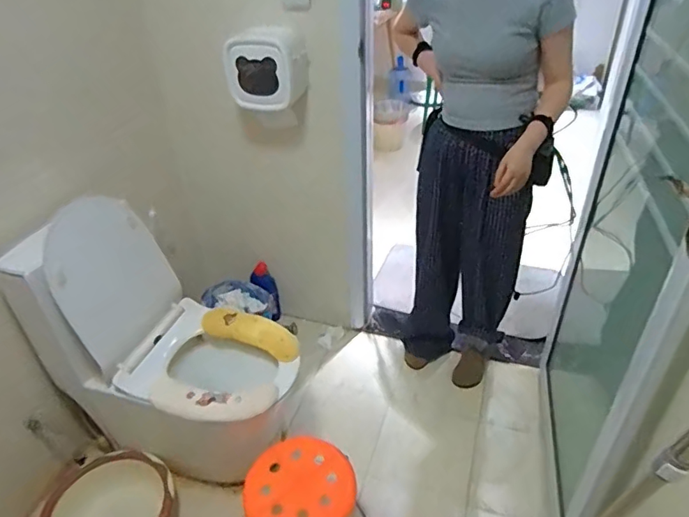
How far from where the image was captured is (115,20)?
1454 millimetres

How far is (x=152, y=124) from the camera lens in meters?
1.633

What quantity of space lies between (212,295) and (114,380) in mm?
563

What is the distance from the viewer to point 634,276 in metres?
1.553

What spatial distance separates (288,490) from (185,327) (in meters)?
0.556

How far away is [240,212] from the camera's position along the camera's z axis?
1.872m

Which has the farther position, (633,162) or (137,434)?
(137,434)

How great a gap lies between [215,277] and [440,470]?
3.356ft

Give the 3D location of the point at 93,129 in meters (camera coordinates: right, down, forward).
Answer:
(-0.783, -0.403, 1.542)

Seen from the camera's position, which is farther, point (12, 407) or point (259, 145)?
point (259, 145)

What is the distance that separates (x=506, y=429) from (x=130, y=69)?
64.01 inches

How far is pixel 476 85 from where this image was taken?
1.308 metres

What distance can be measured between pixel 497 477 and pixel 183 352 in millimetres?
989

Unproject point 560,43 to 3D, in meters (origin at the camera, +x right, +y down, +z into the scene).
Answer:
(0.500, -0.498, 1.166)

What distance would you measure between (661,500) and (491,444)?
65.7 cm

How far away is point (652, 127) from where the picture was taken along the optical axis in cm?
132.3

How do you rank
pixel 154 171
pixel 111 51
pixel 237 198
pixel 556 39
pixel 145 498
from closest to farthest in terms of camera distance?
pixel 556 39, pixel 145 498, pixel 111 51, pixel 154 171, pixel 237 198

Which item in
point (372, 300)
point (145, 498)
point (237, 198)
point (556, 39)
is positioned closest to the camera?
point (556, 39)

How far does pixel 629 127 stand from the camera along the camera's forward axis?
1371 mm

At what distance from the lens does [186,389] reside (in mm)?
1279

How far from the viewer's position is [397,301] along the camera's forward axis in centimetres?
212.2

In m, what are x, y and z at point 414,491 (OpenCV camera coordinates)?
(0.192, 0.643, 1.380)

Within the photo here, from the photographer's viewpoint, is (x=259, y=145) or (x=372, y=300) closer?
(x=259, y=145)
